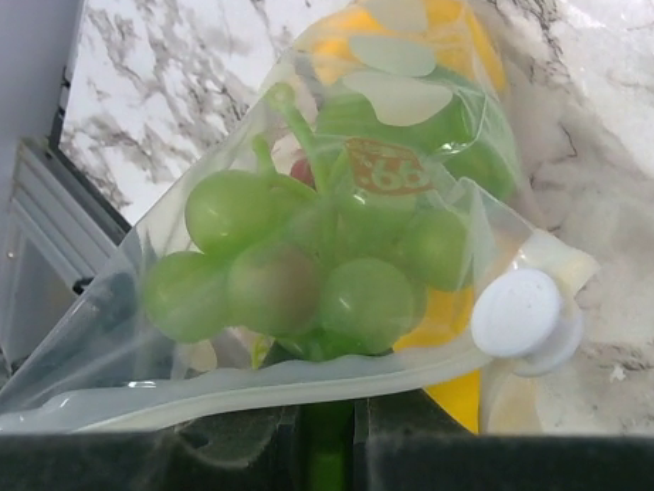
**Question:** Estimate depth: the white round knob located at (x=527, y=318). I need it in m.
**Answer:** Approximately 0.101 m.

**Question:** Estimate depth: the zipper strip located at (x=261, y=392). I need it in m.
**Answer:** Approximately 0.093 m.

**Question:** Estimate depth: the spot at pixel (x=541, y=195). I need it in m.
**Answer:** Approximately 0.270 m.

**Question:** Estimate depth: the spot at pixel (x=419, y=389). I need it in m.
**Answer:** Approximately 0.094 m.

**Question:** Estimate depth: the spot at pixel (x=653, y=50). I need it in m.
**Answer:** Approximately 0.230 m.

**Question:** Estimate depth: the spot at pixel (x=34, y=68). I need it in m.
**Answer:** Approximately 0.542 m.

